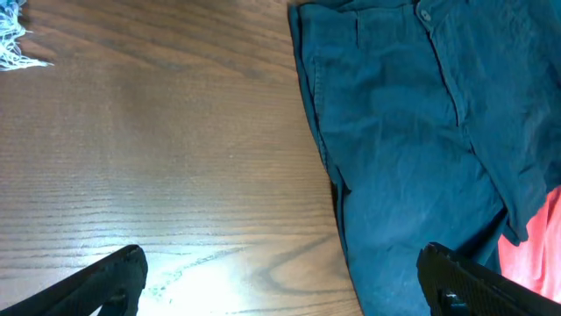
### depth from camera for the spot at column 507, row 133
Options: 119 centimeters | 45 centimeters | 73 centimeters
45 centimeters

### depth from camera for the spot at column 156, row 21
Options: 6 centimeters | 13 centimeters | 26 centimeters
26 centimeters

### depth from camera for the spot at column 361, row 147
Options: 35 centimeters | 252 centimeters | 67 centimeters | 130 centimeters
35 centimeters

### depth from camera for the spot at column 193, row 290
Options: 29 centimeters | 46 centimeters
29 centimeters

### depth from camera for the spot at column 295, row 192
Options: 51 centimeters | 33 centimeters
33 centimeters

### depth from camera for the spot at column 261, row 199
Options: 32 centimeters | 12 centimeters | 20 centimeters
32 centimeters

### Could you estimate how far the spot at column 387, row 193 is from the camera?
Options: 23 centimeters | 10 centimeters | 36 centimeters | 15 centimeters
36 centimeters

